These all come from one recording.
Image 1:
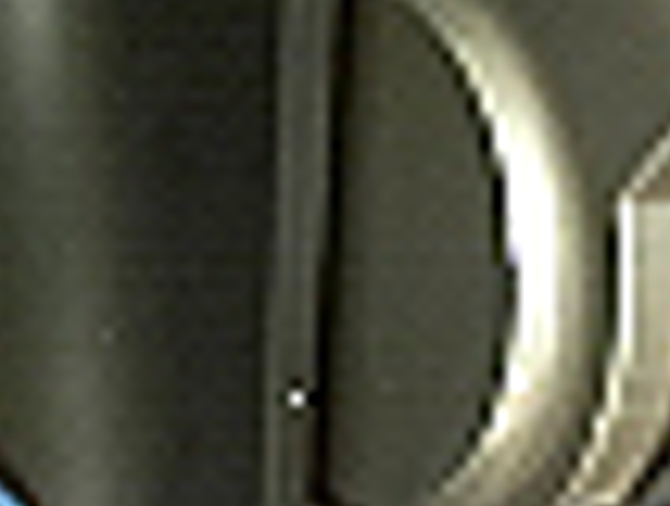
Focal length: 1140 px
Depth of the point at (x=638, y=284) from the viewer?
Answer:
6.6 inches
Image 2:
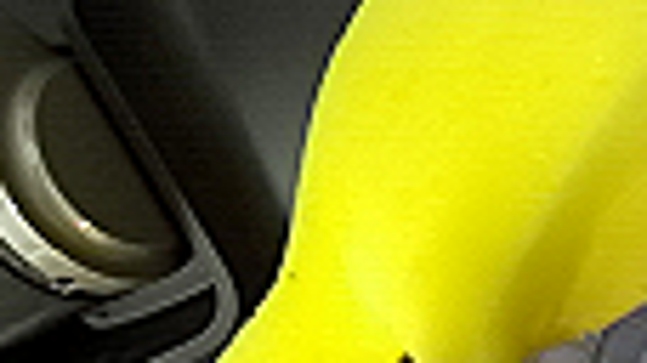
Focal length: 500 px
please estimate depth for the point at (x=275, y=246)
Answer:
11.1 inches
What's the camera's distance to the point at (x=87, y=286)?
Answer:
9.1 inches
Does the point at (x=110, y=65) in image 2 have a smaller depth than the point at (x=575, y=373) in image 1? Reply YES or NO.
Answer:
NO
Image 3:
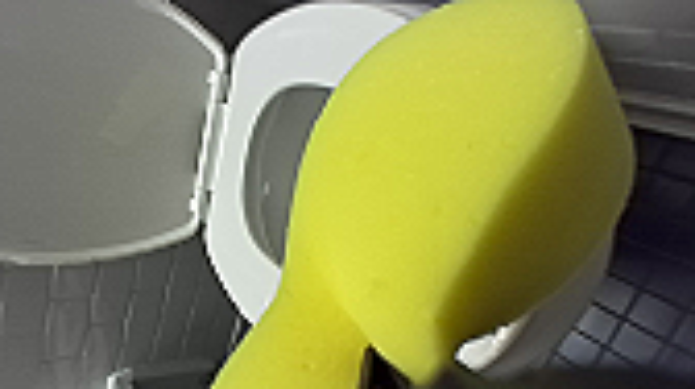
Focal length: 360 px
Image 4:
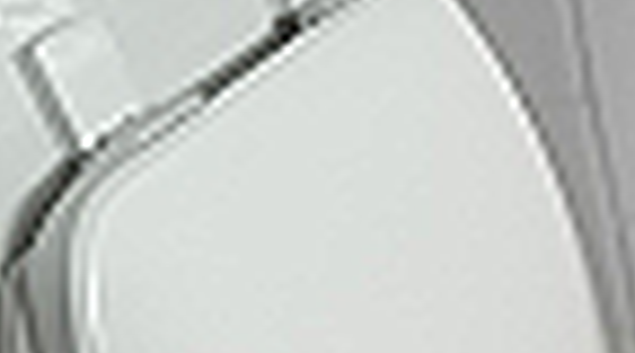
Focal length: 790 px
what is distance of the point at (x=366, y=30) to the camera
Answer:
16.0 inches
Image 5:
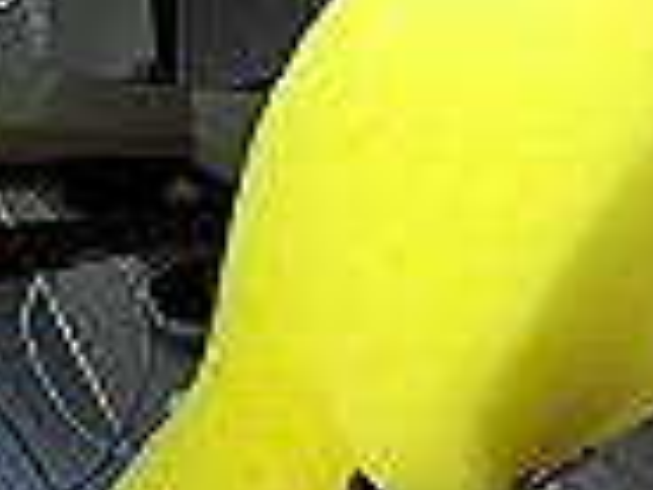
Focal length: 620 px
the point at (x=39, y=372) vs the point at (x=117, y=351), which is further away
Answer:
the point at (x=39, y=372)
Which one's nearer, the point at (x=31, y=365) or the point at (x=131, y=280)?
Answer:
the point at (x=131, y=280)
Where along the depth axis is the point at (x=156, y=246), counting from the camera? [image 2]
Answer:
9.5 inches
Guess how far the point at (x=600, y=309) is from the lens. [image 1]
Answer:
6.7 inches
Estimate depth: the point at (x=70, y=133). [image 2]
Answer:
8.8 inches
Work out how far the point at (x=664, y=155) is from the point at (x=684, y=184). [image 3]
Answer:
1.7 inches
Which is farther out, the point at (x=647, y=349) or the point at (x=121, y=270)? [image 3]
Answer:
the point at (x=121, y=270)
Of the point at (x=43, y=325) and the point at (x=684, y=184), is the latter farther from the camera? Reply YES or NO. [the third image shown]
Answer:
NO
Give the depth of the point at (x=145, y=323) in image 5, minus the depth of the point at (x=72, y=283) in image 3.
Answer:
-8.9 inches
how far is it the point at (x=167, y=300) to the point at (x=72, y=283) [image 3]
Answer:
8.5 inches
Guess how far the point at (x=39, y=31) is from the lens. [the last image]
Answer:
23.0 inches
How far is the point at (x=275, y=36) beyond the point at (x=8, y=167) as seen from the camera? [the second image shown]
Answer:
1.5 inches
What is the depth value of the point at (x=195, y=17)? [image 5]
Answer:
21.6 inches
